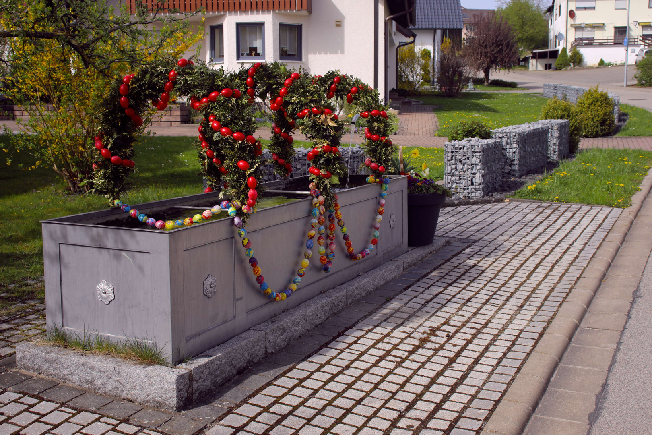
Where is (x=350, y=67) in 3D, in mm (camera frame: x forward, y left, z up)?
(22062, -930, 5649)

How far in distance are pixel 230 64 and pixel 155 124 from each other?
3.57 m

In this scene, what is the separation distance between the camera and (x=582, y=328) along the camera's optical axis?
522 cm

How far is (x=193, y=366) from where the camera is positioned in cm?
372

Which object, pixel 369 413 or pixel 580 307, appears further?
pixel 580 307

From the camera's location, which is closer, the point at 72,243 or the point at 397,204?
the point at 72,243

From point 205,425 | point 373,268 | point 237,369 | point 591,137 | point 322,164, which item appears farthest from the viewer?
point 591,137

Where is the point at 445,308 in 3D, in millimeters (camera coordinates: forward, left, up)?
(5539, -1130, -856)

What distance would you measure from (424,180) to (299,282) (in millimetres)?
3036

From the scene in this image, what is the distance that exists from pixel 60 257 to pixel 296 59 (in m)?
19.1

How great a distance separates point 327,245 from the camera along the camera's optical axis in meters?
5.40

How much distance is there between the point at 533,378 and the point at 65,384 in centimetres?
320

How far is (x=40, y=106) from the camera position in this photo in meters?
9.62

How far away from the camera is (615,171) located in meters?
12.8

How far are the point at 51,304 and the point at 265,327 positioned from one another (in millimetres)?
1526

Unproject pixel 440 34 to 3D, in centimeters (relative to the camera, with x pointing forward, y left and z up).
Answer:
(4553, -888, 1419)

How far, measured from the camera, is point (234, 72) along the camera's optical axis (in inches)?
186

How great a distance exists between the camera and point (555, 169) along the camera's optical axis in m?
13.4

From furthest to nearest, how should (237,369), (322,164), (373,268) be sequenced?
(373,268) → (322,164) → (237,369)

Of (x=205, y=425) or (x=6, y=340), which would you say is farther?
(x=6, y=340)

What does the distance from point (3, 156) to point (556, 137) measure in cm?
1363

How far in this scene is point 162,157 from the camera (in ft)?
46.7

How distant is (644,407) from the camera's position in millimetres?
3818
